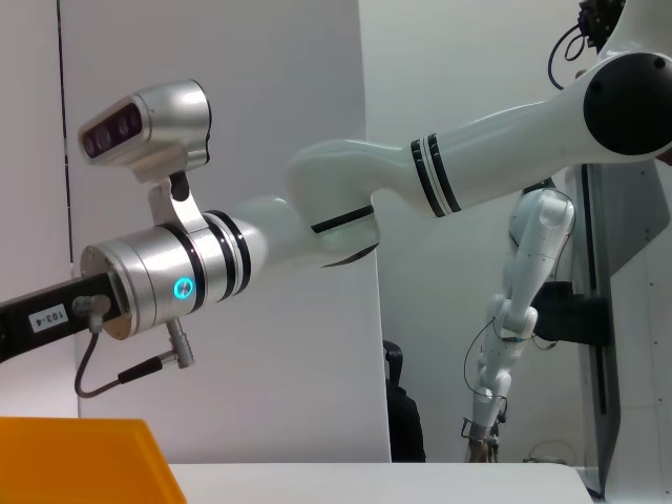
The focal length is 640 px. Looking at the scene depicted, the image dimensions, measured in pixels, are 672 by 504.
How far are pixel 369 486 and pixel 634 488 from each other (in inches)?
58.63

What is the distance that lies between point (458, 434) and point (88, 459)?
7.426 ft

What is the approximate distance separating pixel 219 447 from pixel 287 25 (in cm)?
54.0

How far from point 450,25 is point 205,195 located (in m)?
2.004

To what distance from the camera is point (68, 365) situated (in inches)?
32.56

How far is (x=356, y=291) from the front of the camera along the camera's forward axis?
79.6cm

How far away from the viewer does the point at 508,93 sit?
8.306ft

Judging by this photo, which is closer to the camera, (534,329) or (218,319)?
(218,319)

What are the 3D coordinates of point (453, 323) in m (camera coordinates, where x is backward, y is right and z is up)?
(-2.587, 0.502, -0.280)

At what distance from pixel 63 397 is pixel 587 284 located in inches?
65.98

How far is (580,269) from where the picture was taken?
2059 millimetres

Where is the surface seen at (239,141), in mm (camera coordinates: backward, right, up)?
(-818, -113, 145)

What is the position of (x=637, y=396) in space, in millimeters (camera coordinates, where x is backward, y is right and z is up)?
(-1839, 879, -404)

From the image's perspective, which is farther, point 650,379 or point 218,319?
point 650,379

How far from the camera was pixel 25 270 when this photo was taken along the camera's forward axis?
2.481 ft

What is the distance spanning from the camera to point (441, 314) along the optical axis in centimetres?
259.3

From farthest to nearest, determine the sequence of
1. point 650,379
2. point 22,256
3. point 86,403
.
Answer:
point 650,379, point 86,403, point 22,256

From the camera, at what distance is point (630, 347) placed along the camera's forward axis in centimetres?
186.4

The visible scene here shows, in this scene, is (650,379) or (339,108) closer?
(339,108)

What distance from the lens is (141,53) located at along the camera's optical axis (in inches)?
32.90

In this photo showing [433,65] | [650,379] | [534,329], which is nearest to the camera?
[650,379]

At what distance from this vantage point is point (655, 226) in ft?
6.142

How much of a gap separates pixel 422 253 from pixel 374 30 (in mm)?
920
